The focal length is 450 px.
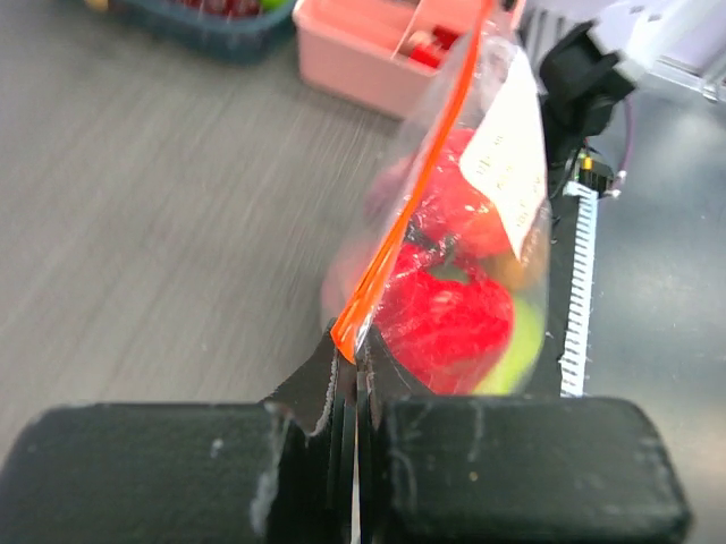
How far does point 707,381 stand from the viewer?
45.6 centimetres

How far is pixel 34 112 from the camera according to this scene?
1.426 ft

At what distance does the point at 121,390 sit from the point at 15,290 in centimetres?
12.5

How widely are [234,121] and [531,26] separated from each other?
48.3cm

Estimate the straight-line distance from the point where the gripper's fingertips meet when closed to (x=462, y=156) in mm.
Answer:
110

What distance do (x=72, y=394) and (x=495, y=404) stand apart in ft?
1.287

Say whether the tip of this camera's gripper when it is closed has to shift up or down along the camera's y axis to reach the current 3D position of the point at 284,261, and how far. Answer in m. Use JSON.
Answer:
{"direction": "up", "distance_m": 0.031}

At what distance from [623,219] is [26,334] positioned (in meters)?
0.619

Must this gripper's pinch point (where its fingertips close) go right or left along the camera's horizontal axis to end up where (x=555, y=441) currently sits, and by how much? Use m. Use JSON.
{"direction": "right", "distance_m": 0.017}

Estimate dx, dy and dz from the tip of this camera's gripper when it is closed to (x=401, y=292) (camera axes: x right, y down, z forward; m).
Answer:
(0.019, -0.010, 0.046)

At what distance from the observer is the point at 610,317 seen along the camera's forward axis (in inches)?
18.41

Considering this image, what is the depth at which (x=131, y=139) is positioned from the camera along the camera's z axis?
444 mm

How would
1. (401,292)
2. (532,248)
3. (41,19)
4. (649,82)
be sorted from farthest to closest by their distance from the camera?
(649,82) > (41,19) > (532,248) > (401,292)

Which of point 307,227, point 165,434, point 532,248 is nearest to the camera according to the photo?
point 165,434

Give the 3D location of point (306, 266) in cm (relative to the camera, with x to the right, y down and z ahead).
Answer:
(-5.4, -0.7, 42.4)

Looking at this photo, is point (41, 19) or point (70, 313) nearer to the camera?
point (70, 313)

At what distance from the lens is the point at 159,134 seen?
0.453 m

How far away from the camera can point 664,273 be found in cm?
50.9

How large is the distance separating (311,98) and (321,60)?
0.043m

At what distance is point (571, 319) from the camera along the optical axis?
45.6 centimetres

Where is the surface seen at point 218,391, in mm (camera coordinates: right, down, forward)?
(-119, 95, 361)

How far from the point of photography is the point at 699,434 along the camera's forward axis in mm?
429

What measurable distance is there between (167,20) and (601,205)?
0.545 meters

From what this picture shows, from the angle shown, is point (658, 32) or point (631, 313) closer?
point (658, 32)

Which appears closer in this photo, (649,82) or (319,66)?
(319,66)

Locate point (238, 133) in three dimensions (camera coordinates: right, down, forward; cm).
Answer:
(-13.4, -15.1, 47.4)

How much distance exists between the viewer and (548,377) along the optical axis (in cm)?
42.2
